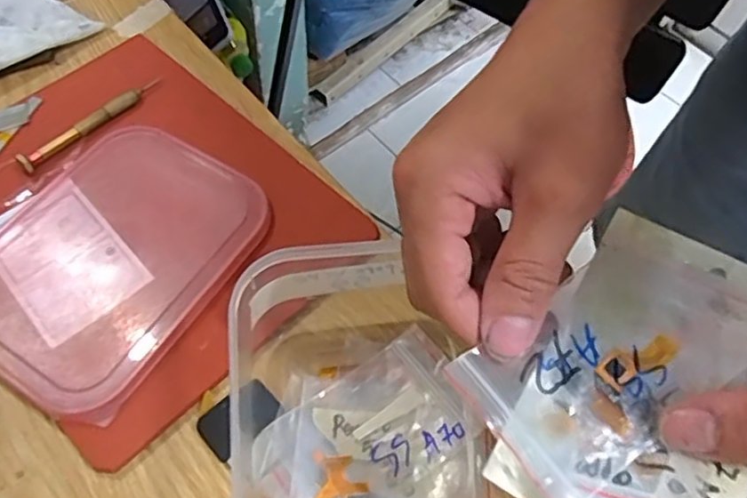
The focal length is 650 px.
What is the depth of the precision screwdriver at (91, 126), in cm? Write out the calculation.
Edges: (18, 164), (160, 80)
True span parallel to the image plane ≈ 10.9 cm
Apparent span = sqrt((160 - 18)^2 + (164 - 80)^2) = 165 px
Distance from the camera = focal length * true span / apparent span = 650 * 10.9 / 165 = 42.9 cm
